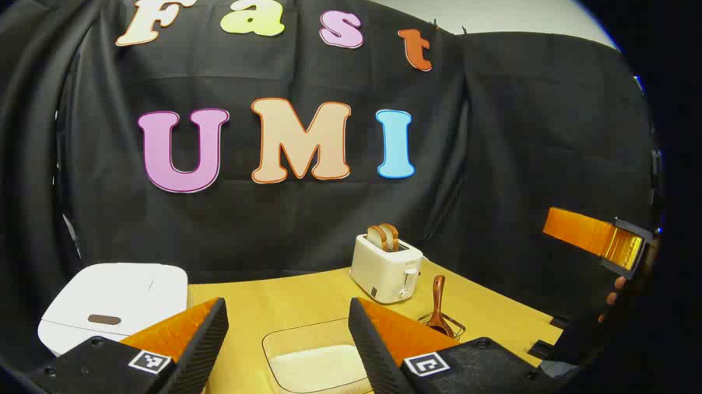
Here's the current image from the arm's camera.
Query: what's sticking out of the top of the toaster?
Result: slices of bread are sticking out of it.
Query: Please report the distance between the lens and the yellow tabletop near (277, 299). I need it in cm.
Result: 59.0cm
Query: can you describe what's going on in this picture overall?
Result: it's a wrist or gripper camera view of a yellow table set up in front of black curtains with colorful letters on them. on the table there's a white appliance with a rounded top, a clear container, a small white toaster and a brown-handled utensil. two dark gripper fingers with orange pads and square markers poke in from the bottom, and part of another orange-padded gripper shows on the right.
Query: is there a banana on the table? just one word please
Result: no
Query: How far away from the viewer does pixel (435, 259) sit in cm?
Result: 93.2cm
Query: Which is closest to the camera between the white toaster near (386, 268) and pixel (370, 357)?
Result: pixel (370, 357)
